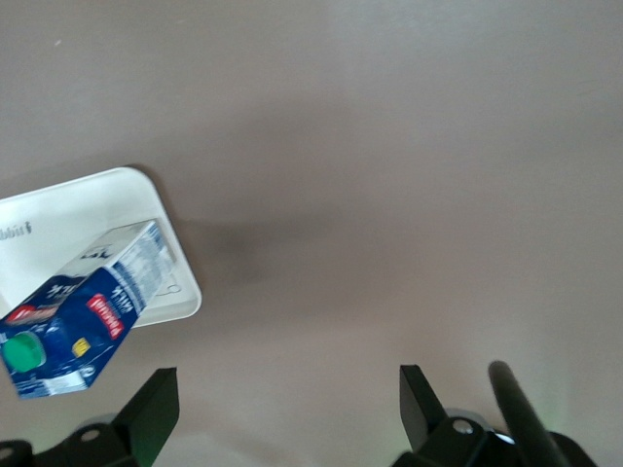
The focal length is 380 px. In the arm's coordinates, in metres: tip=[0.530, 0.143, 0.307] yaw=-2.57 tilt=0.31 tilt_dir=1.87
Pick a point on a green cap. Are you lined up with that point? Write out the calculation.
Green cap: pixel (24, 354)
Where the gripper would land: (324, 179)
Error right in the picture ≈ -0.239 m
Error up in the picture ≈ -0.095 m
Picture right, in the arm's axes = (cos(yaw), sin(yaw)) = (cos(-2.57), sin(-2.57)) = (-0.841, -0.541)
Picture up, in the arm's axes = (-sin(yaw), cos(yaw)) = (0.541, -0.841)
Move = error right × picture right + error up × picture up = -0.239 × (-0.841, -0.541) + (-0.095) × (0.541, -0.841) = (0.150, 0.209) m
Target = tip + move = (0.530, 0.143) + (0.150, 0.209) = (0.680, 0.352) m
Distance to move = √(0.150² + 0.209²) = 0.257 m
Lined up (within 0.02 m)? 0.257 ≥ 0.02, so no
